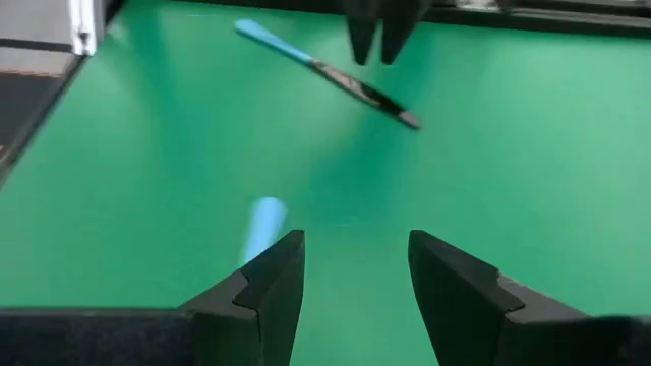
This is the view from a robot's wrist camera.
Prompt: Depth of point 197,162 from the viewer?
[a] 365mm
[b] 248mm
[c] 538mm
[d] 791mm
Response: [b]

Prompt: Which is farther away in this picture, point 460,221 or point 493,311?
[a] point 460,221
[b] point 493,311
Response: [a]

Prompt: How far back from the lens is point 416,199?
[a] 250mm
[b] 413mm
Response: [a]

